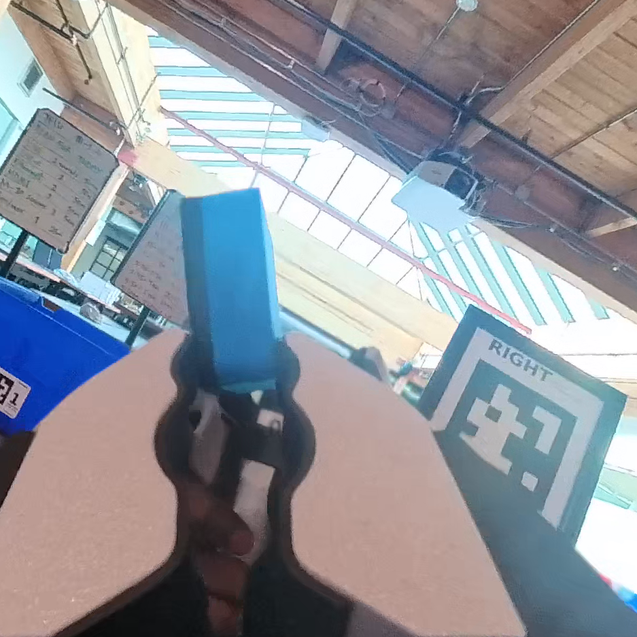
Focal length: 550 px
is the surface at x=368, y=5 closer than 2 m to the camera No.
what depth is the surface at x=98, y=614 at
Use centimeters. Approximately 5.8 cm.
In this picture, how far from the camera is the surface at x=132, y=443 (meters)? Approximately 0.085 m.
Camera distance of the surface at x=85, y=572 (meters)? Approximately 0.063 m.
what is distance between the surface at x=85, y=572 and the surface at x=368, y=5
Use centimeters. Approximately 448.6 cm.
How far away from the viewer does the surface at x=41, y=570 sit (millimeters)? Approximately 62 mm.
